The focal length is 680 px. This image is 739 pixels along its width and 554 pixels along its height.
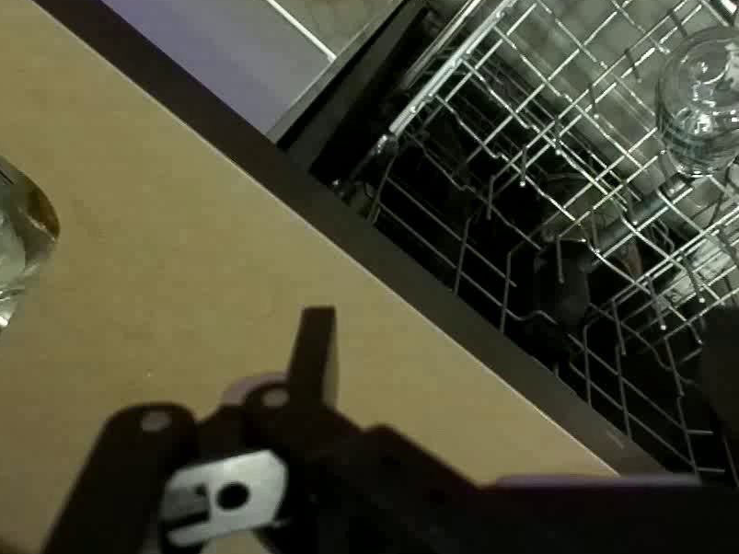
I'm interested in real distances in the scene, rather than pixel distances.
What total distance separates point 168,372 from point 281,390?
35.4cm

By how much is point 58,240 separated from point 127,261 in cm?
4.3

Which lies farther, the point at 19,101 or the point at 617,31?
the point at 617,31

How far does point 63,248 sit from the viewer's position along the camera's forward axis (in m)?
0.407

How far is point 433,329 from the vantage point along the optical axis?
37.6cm

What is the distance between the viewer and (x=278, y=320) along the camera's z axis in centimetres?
40.0

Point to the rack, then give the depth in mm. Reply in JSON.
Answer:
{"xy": [596, 120], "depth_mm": 610}

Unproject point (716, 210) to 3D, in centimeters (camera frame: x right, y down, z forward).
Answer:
(33.4, -6.4, 63.7)

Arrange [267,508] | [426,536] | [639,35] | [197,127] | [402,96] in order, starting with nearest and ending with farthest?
[426,536], [267,508], [197,127], [639,35], [402,96]

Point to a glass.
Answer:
(707, 102)

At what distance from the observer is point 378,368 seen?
0.403m

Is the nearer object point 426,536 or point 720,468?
point 426,536

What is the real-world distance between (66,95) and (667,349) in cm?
63.4

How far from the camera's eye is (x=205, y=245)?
0.380m

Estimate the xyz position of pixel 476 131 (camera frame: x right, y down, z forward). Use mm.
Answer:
(101, -139, 634)

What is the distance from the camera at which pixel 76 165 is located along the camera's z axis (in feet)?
1.212

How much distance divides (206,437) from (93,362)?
1.253 ft

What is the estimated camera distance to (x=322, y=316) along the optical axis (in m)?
0.149

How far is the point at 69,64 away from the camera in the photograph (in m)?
0.336
